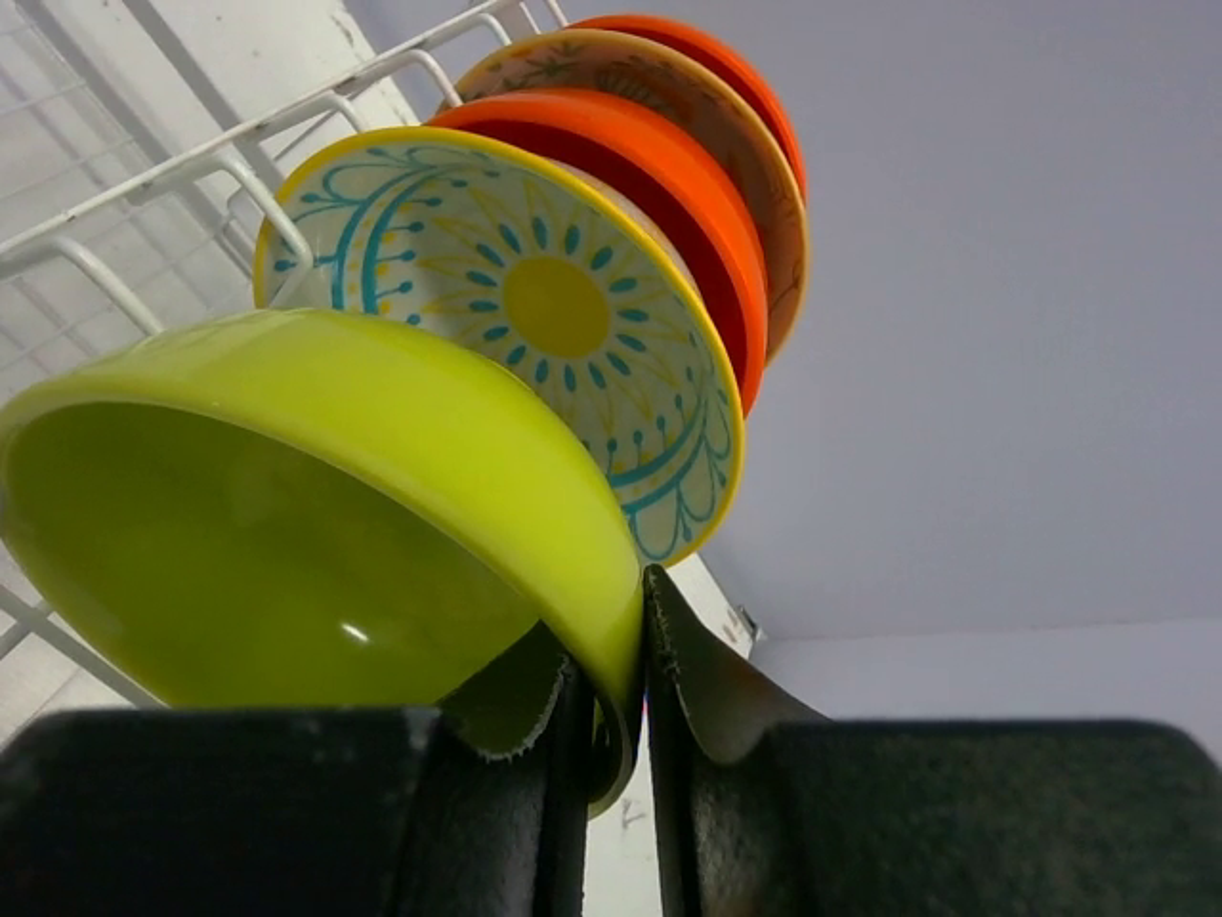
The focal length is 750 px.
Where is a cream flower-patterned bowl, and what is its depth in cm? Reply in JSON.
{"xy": [451, 234], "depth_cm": 18.8}
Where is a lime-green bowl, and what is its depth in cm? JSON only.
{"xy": [277, 507], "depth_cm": 16.1}
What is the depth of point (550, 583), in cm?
9.8
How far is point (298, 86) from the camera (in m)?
0.47
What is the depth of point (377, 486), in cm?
9.0
